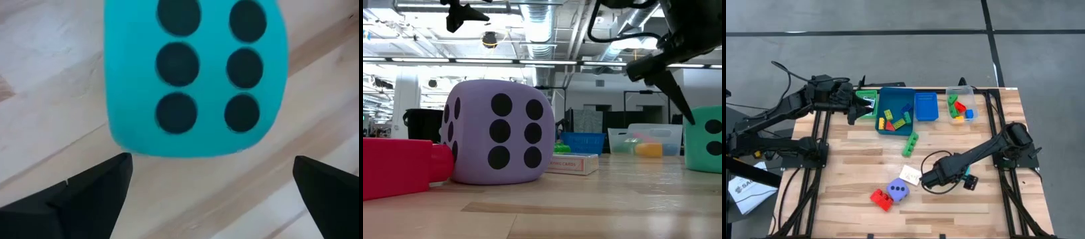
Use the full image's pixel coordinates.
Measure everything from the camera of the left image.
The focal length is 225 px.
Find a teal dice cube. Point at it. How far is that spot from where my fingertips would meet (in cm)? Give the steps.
Where the fingertips would meet: pixel (214, 162), depth ≈ 10.9 cm
Teal dice cube: pixel (194, 76), depth ≈ 8.8 cm
Forward = object depth − fingertip depth = 8.8 − 10.9 = -2.1 cm
Right of the fingertips ≈ -1.0 cm
Down from the fingertips ≈ -3.8 cm
Distance = √(forward² + right² + down²) = √((-2.1)² + (-1.0)² + (-3.8)²) = 4.5 cm
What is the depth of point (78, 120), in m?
0.152
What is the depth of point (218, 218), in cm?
19.6
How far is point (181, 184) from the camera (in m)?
0.181
